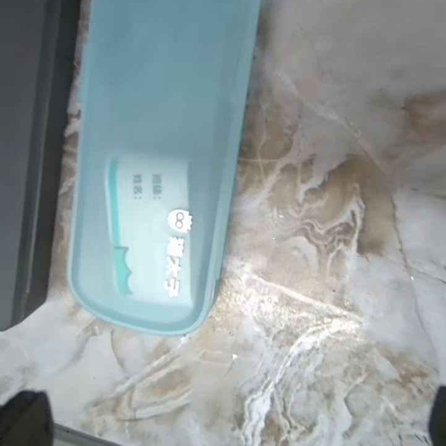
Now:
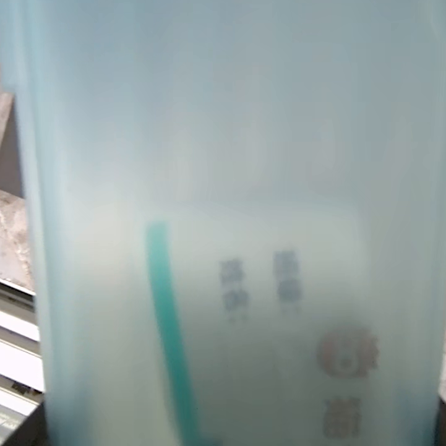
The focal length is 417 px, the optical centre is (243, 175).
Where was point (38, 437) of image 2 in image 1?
on the gripper
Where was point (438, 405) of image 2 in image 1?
on the gripper
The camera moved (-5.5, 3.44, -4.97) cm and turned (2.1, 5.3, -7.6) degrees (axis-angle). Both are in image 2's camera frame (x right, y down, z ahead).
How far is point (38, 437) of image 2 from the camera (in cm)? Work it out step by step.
Same point in image 1: it moves with the camera, so can't triangulate
Depth by eye ≈ 8.2 cm
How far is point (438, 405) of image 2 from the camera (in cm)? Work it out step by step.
Same point in image 1: it moves with the camera, so can't triangulate
Depth by eye ≈ 8.9 cm
